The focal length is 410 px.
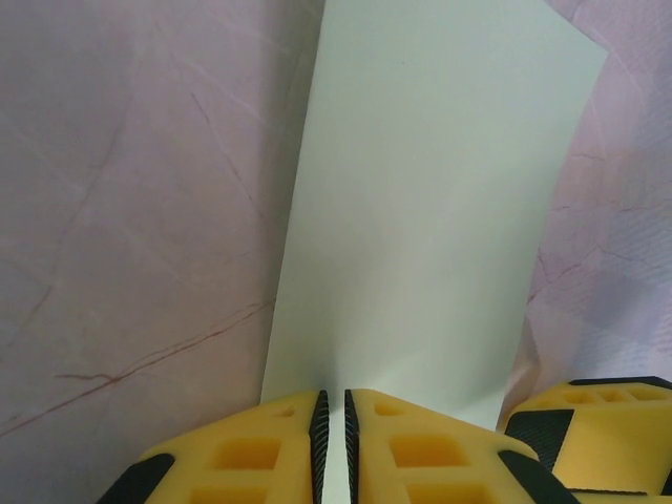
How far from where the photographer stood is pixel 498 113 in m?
0.098

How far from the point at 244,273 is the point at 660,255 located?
0.234m

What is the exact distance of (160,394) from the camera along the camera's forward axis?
69mm

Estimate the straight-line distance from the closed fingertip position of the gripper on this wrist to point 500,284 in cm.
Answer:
6.4

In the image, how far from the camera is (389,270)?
0.092 m

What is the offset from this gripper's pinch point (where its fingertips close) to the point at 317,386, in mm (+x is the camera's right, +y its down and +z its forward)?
(-3, -6, -3)

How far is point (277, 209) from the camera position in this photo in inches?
2.81

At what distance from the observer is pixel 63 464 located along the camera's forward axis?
0.063m

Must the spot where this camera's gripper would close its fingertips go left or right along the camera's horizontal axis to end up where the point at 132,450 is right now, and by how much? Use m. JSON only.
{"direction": "left", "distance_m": 0.034}

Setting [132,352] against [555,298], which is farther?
[555,298]

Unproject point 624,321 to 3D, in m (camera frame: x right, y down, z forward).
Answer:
(0.152, 0.035, 0.210)

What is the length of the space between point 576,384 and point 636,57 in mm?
121

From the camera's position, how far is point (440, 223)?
9.7cm

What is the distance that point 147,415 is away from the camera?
0.069 m

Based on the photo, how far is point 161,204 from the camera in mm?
60

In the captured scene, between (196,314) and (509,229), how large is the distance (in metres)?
0.089

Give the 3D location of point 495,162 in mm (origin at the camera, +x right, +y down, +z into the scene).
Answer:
(41, -23, 103)

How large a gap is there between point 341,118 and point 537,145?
0.067 metres

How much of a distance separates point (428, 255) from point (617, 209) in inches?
4.31

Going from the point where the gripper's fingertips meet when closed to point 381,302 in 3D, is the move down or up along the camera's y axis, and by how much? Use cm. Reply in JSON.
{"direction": "up", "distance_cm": 2.4}

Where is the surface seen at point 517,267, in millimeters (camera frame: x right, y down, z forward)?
(57, 4, 125)

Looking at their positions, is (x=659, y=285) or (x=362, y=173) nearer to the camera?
(x=362, y=173)

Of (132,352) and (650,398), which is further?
(650,398)

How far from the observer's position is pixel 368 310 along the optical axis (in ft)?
0.301

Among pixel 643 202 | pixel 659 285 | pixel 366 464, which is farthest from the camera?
pixel 659 285

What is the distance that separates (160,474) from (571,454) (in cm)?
14.7

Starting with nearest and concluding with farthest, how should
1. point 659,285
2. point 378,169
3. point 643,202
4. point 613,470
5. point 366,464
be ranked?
point 366,464 → point 378,169 → point 613,470 → point 643,202 → point 659,285
